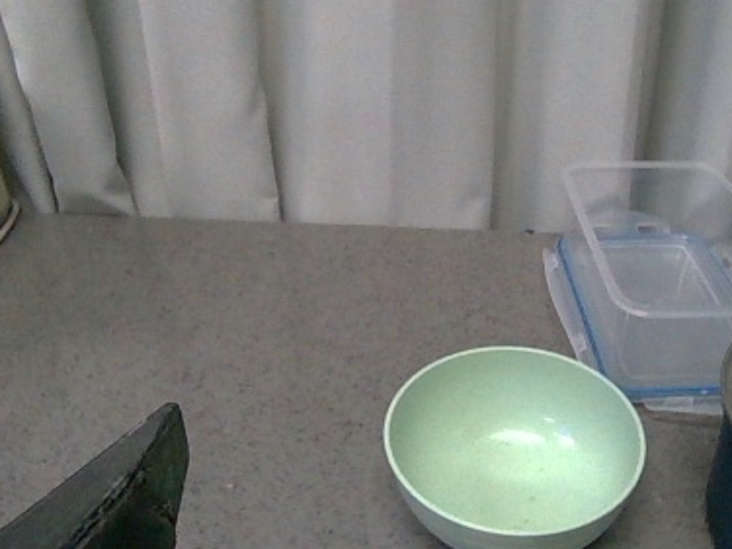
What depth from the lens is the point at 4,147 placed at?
72.0 centimetres

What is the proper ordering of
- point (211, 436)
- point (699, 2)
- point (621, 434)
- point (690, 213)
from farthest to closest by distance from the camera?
point (690, 213) → point (699, 2) → point (211, 436) → point (621, 434)

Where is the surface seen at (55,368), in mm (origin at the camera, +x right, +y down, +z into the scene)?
(-217, 65, 566)

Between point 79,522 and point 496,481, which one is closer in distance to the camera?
point 79,522

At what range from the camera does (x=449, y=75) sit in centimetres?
62.2

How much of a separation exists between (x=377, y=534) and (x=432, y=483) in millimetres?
39

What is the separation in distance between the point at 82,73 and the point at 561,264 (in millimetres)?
423

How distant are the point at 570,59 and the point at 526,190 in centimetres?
12.5

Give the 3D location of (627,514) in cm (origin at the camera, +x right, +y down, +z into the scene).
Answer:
(14.4, 13.2, 41.9)

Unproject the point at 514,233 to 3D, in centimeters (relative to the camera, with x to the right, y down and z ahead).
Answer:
(13.3, -3.7, 68.7)

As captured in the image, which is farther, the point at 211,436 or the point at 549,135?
the point at 549,135

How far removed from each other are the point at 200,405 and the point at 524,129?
13.65 inches

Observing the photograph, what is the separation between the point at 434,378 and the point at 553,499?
0.093m

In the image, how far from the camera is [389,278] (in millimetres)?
635

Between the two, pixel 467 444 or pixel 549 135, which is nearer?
pixel 467 444

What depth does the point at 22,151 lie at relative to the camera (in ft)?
2.345

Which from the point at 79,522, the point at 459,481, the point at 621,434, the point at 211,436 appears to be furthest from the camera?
the point at 211,436

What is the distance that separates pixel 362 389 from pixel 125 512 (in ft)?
1.435

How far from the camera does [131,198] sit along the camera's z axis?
0.744 m

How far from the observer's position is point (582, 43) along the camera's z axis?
59.8 centimetres

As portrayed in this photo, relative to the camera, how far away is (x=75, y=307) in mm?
630

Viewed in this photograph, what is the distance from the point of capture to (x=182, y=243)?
2.333ft

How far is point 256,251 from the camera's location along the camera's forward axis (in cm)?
68.8
